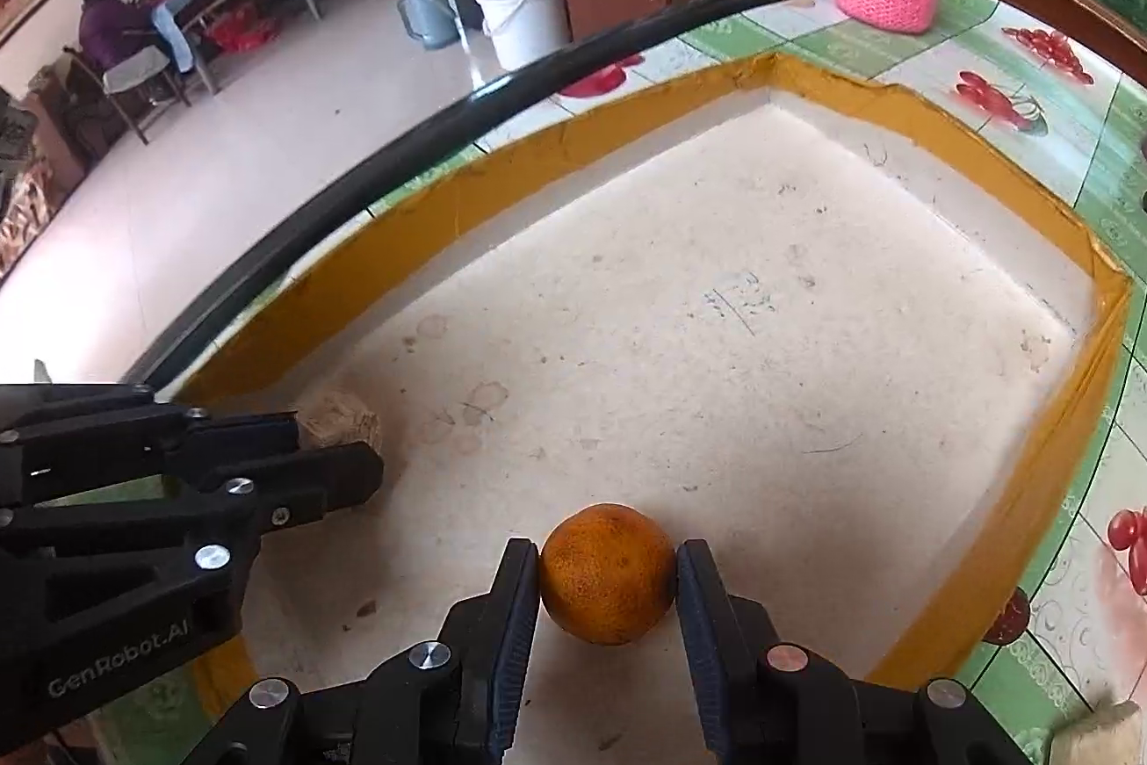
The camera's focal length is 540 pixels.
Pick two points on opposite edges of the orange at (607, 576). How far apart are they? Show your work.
Physical size: about 3.3 cm
Edges: (607, 503), (607, 645)
Size in the image = 645 - 503 = 142 px
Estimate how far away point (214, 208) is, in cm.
154.3
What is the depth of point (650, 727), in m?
0.120
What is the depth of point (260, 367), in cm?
16.1
